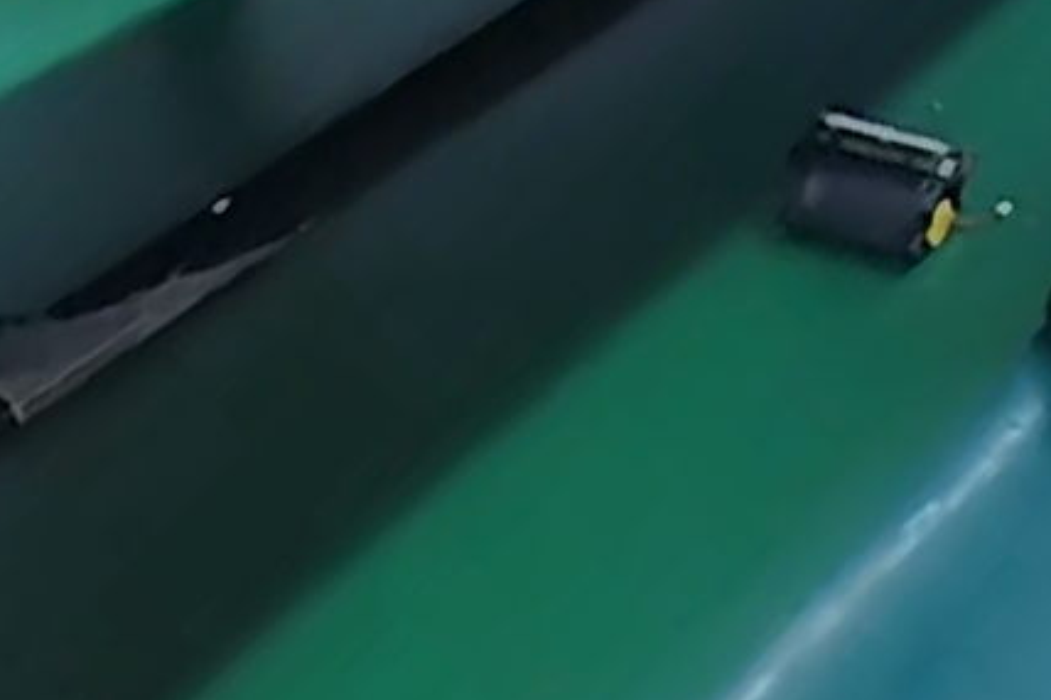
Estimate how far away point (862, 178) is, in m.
0.666
